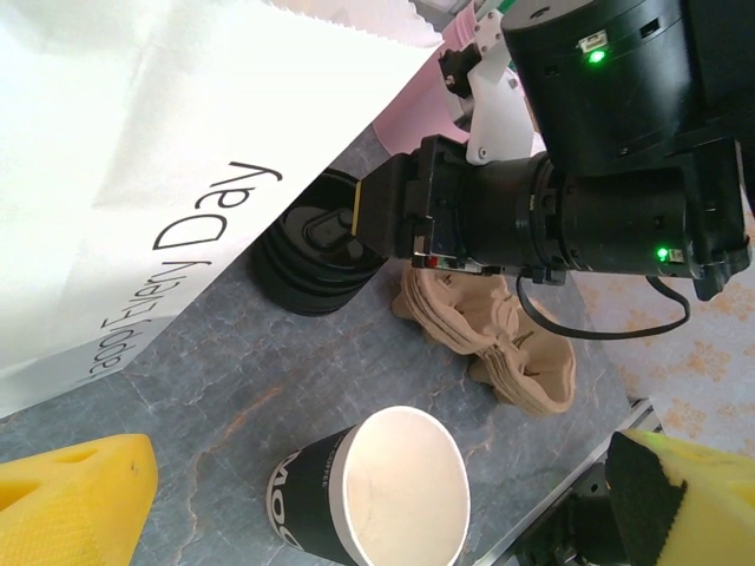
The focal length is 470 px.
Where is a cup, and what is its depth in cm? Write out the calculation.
Position in the image: (375, 494)
Opposite edges: (268, 486), (467, 486)
Size in the image = 467 - 268 = 199 px
True size ≈ 12.5 cm
Depth = focal length * true size / size in the image = 470 * 12.5 / 199 = 29.5 cm
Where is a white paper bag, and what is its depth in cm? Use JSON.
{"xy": [166, 124], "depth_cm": 7.7}
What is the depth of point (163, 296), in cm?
16.9
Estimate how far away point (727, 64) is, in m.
0.139
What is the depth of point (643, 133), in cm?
15.3
